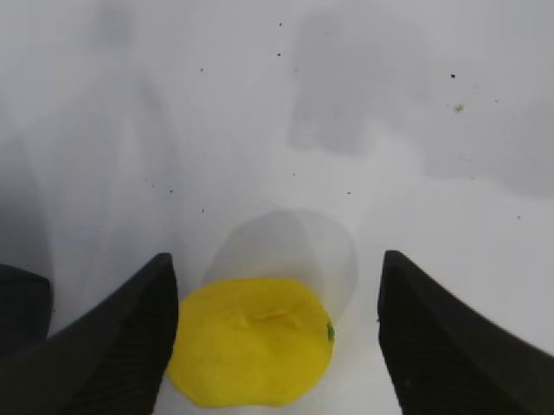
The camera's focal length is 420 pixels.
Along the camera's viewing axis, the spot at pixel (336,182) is 18.7 centimeters out.
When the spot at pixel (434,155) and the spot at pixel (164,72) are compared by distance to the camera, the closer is the spot at pixel (434,155).
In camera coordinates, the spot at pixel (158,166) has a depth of 21.5 centimeters.
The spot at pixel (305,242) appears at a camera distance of 18.9 centimeters.
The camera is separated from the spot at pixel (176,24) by 21.8 centimeters.
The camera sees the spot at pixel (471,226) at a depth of 17.0 centimeters.
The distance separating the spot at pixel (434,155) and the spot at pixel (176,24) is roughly 14.3 centimeters.
